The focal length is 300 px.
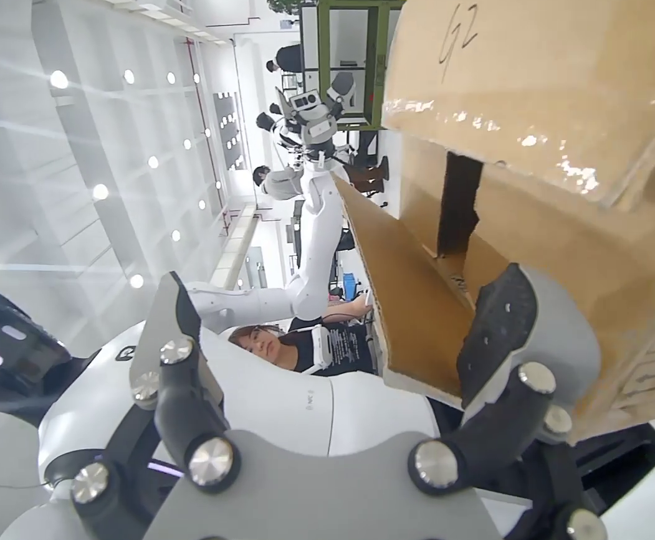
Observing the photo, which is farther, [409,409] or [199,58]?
[199,58]

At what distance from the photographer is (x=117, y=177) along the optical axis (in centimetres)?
472.5

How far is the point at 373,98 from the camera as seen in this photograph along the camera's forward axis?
1768mm

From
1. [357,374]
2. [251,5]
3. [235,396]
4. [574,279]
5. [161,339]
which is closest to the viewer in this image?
[161,339]

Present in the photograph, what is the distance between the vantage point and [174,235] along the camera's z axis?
5.910 metres

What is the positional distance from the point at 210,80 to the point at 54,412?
760.0 cm

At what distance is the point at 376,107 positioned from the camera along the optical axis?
5.869 ft

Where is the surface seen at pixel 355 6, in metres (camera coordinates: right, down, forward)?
(0.140, -1.389, 1.455)

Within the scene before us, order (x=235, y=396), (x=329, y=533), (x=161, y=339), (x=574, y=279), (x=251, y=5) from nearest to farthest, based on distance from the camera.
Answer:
(x=329, y=533) < (x=161, y=339) < (x=574, y=279) < (x=235, y=396) < (x=251, y=5)

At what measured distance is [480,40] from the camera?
0.143 metres

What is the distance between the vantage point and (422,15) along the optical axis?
21.5cm

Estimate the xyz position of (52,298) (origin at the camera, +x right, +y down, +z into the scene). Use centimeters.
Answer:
(-366.5, 37.8, 387.9)

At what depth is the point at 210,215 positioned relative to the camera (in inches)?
268.19

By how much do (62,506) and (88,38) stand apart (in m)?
6.312

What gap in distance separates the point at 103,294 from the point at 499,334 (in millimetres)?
5689

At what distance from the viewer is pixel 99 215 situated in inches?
177.33

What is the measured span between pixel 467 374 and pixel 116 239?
5.842 m

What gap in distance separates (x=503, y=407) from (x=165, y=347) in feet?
0.298

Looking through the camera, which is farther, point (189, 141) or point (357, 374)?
point (189, 141)

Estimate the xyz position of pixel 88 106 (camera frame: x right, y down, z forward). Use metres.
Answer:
(-3.581, -2.432, 4.216)

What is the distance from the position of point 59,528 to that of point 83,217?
207.15 inches

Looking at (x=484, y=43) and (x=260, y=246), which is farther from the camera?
(x=260, y=246)

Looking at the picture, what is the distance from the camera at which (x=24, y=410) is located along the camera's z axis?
46.6 centimetres
